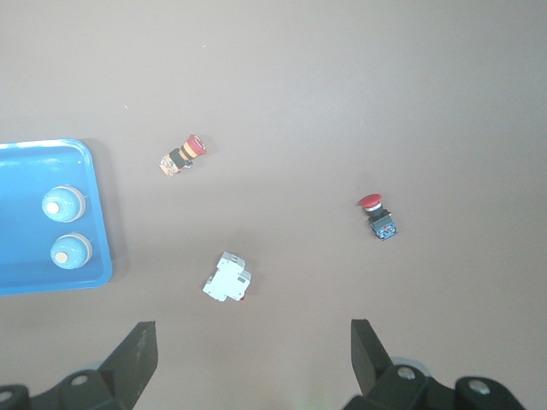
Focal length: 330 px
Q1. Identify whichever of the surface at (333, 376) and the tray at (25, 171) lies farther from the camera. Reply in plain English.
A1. Given the surface at (333, 376) and the tray at (25, 171), the farther one from the lens is the surface at (333, 376).

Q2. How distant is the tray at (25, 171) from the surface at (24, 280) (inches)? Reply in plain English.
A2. The distance of the surface at (24, 280) from the tray at (25, 171) is about 8.0 inches.

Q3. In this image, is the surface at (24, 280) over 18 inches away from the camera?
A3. yes

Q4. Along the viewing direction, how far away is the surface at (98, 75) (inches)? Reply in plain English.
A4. From the viewpoint of this photo, the surface at (98, 75) is 21.6 inches away.

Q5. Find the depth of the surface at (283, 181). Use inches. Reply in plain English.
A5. The camera sees the surface at (283, 181) at a depth of 23.2 inches.

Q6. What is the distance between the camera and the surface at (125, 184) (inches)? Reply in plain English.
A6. The z-distance from the camera to the surface at (125, 184) is 23.1 inches.

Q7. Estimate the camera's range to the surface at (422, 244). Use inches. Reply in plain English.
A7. The z-distance from the camera to the surface at (422, 244) is 24.2 inches.

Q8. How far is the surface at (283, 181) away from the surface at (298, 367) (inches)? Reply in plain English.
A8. Going straight from the surface at (283, 181) to the surface at (298, 367) covers 14.9 inches.

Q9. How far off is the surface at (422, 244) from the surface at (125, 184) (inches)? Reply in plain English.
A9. As the crow flies, the surface at (125, 184) to the surface at (422, 244) is 21.8 inches.

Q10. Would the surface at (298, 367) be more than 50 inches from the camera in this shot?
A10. no

